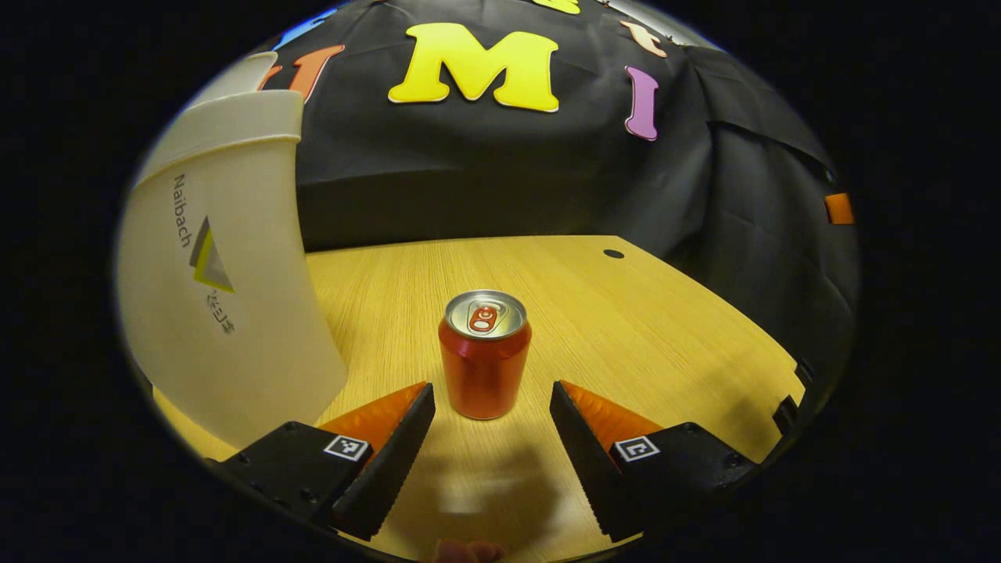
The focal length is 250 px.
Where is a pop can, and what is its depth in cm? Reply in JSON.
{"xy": [485, 356], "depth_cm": 13.8}
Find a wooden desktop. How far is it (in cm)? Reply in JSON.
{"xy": [626, 313], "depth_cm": 33.1}
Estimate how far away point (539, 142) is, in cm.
44.4
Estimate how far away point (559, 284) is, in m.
0.40
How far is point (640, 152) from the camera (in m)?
0.51
